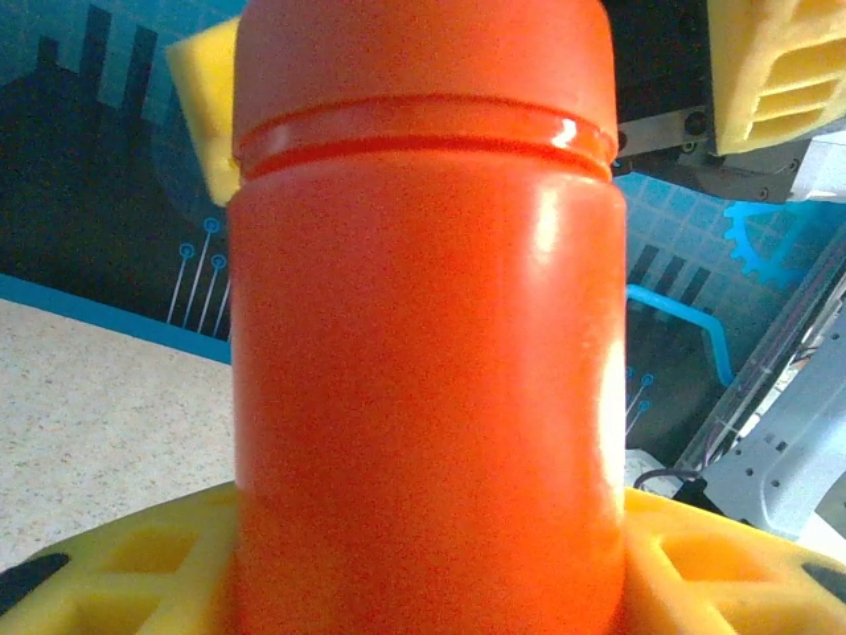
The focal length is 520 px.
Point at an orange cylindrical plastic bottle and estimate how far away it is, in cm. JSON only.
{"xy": [427, 212], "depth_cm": 4.9}
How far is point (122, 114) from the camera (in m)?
0.532
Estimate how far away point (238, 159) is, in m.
0.060
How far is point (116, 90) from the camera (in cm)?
52.3
